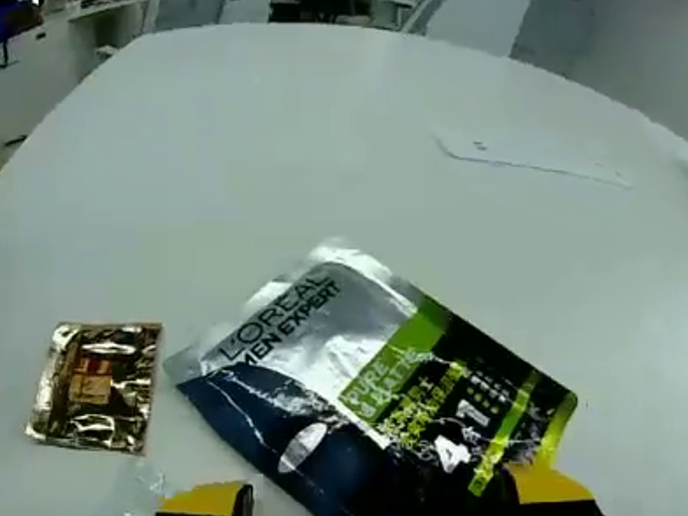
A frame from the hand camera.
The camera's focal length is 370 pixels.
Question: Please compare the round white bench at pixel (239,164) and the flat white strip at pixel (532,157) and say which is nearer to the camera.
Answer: The round white bench.

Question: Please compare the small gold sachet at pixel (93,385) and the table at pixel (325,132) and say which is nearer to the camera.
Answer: The small gold sachet.

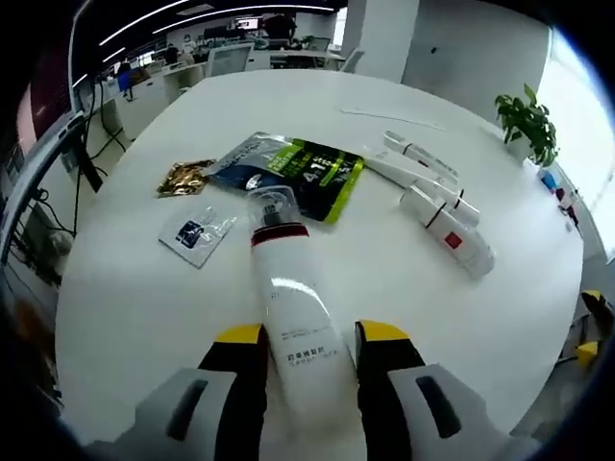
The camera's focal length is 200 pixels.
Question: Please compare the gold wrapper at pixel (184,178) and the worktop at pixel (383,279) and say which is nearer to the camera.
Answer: The worktop.

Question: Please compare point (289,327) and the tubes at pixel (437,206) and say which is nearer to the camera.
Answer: Point (289,327).

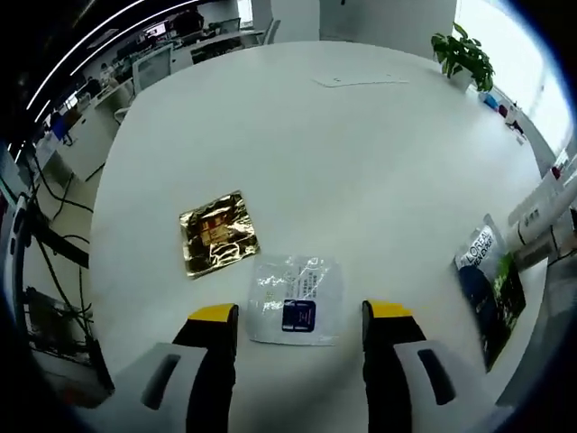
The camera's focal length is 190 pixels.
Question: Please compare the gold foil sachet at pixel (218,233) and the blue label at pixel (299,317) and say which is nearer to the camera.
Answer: The blue label.

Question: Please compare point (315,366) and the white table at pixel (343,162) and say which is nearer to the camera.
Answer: Point (315,366).

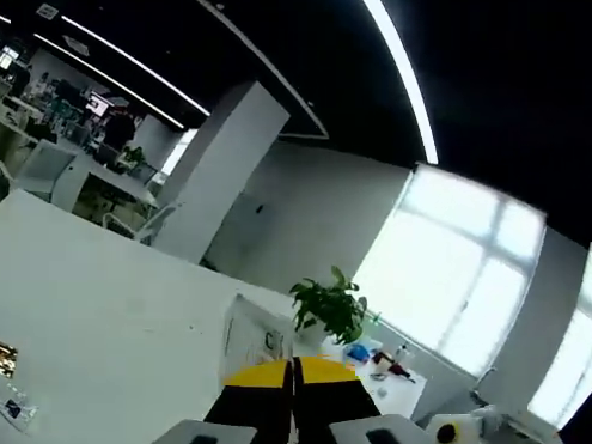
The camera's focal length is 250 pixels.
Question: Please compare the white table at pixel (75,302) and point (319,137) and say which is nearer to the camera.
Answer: The white table at pixel (75,302).

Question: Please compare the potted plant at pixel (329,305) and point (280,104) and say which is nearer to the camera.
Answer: The potted plant at pixel (329,305).

